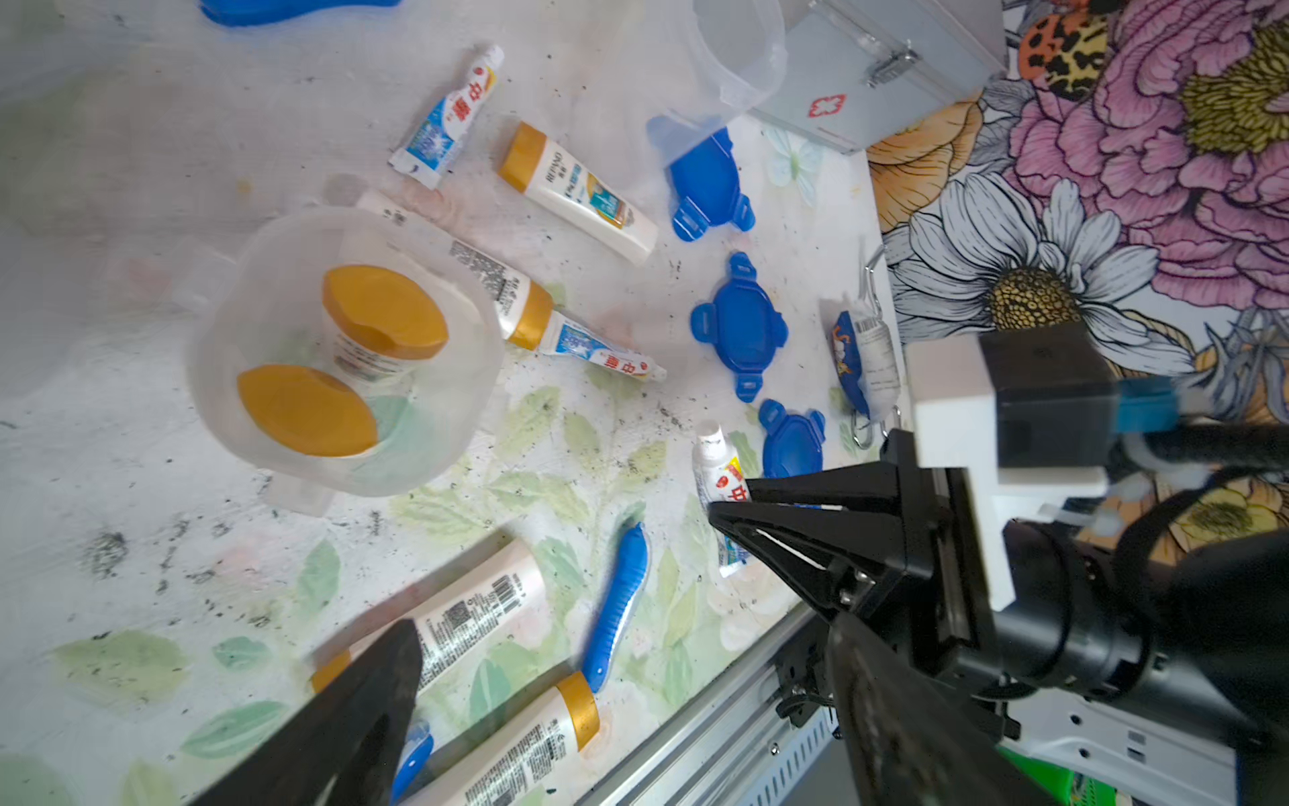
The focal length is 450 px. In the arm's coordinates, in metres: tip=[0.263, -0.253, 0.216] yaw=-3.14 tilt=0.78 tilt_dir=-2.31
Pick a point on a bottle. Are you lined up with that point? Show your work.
Bottle: pixel (512, 762)
Going straight down, the gripper lands at: (438, 507)
Offset right in the image ≈ 0.038 m
Offset up in the image ≈ -0.133 m
Image right, in the arm's axes = (cos(yaw), sin(yaw)) = (cos(-3.14), sin(-3.14)) = (-1.000, -0.002)
Image up, in the arm's axes = (-sin(yaw), cos(yaw)) = (0.002, -1.000)
Move = offset right × image right + offset up × image up = 0.038 × (-1.000, -0.002) + (-0.133) × (0.002, -1.000) = (-0.038, 0.133) m
Goal = tip + move = (0.263, -0.253) + (-0.038, 0.133) = (0.225, -0.120) m
Length of the move = √((-0.038)² + 0.133²) = 0.138 m
Lined up (within 0.02 m)? 0.138 ≥ 0.02, so no
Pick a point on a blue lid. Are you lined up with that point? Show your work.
Blue lid: pixel (736, 323)
Going straight down, the gripper lands at: (438, 507)
Offset right in the image ≈ 0.248 m
Offset up in the image ≈ 0.131 m
Image right, in the arm's axes = (cos(yaw), sin(yaw)) = (cos(-3.14), sin(-3.14)) = (-1.000, -0.002)
Image up, in the arm's axes = (-sin(yaw), cos(yaw)) = (0.002, -1.000)
Move = offset right × image right + offset up × image up = 0.248 × (-1.000, -0.002) + 0.131 × (0.002, -1.000) = (-0.248, -0.131) m
Goal = tip + move = (0.263, -0.253) + (-0.248, -0.131) = (0.015, -0.384) m
Length of the move = √((-0.248)² + (-0.131)²) = 0.280 m
Lined up (within 0.02 m)? 0.280 ≥ 0.02, so no
